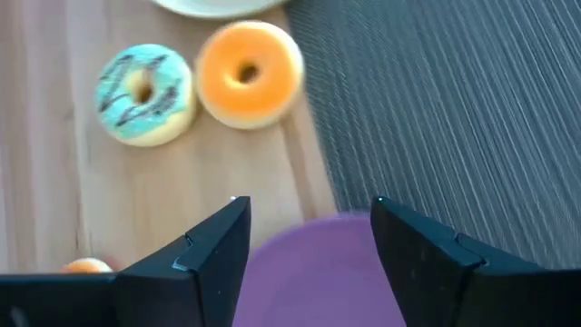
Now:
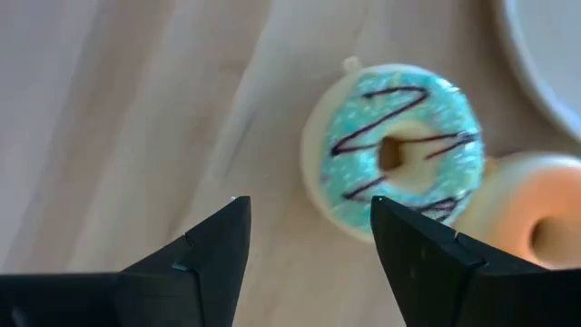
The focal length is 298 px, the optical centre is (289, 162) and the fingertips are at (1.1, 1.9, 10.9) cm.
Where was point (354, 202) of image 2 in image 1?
[124, 125]
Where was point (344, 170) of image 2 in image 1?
[111, 114]
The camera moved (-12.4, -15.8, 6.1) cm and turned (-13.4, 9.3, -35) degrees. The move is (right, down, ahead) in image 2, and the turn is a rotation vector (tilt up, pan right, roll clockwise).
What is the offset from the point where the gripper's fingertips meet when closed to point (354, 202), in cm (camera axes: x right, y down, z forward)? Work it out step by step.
In image 1: (124, 125)
Lens distortion: small
Without the rotation = (124, 125) rotated by (13.4, -9.3, 35) degrees = (123, -80)
Shift in y = -80 - 202 = -282 px
Pixels from centre = -80 - 162 = -242 px
Depth = (focal length * move down - pixels from centre * move ahead) / shift = (298 * (-15.8) - (-242) * 6.1) / (-282) = (-4708.4 - (-1476.2)) / (-282) = -3232.2 / (-282) = 11.5 cm
Right of the camera = (x - centre x) * depth / focal length = (354 - 289) * 11.5 / 298 = 2.5 cm
Down from the camera = (y - centre y) * depth / focal length = (202 - 162) * 11.5 / 298 = 1.5 cm
From the fingertips = (right, down, depth) - fingertips = (2.5, 1.5, 11.5) - (1.1, 1.9, 10.9) = (1.4, -0.4, 0.6) cm
If I closed now, would that point be between the fingertips? maybe
